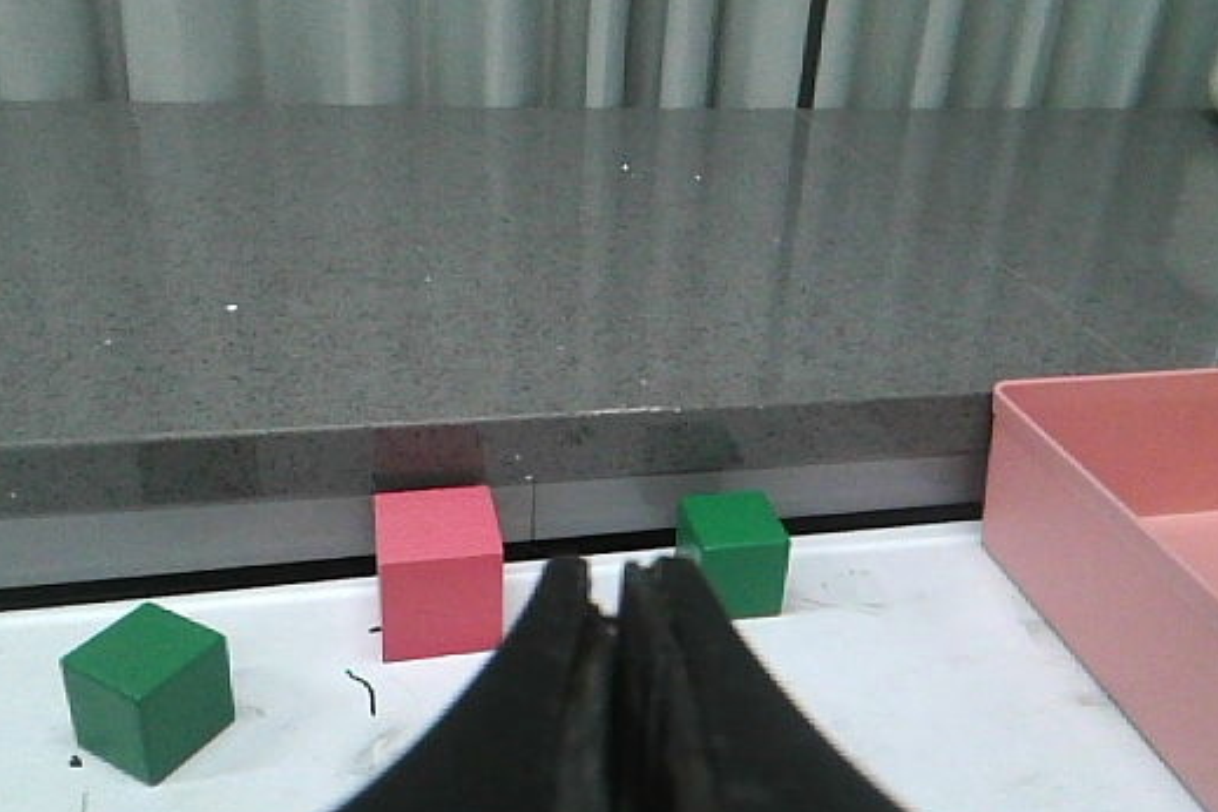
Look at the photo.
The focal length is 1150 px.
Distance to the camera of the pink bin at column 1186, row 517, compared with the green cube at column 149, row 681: farther.
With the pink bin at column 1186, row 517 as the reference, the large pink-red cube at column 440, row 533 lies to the left in the picture.
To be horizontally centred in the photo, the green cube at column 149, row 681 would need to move right.
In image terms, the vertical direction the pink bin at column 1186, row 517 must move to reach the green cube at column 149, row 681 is down.
